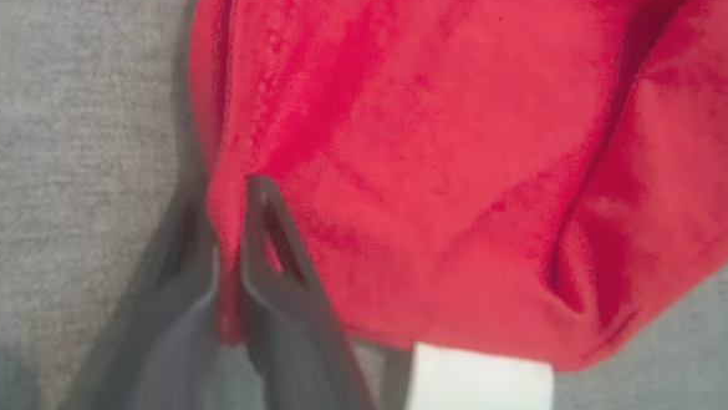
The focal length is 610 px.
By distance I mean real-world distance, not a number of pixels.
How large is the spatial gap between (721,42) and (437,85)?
6.1cm

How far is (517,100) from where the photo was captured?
13.1cm

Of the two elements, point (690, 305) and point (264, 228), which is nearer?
point (264, 228)

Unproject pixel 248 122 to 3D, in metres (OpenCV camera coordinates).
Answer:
(-0.019, -0.013, 0.097)

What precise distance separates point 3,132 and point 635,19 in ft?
0.454

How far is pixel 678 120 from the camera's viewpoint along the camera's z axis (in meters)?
0.137

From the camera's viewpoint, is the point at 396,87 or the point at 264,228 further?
the point at 396,87

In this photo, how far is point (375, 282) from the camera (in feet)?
0.354

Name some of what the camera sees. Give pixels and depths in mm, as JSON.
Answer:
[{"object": "red cloth", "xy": [476, 49], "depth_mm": 128}]

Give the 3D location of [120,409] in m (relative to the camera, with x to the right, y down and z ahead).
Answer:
(-0.025, 0.021, 0.060)

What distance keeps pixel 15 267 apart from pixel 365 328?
5.7 cm

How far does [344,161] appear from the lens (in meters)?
0.109

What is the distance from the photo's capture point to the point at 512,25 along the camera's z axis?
0.133m

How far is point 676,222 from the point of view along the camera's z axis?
13.2 cm

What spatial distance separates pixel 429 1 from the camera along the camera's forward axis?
0.120 m

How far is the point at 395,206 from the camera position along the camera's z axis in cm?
11.3

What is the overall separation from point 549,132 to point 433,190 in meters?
0.032

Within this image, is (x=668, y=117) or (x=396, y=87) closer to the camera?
(x=396, y=87)
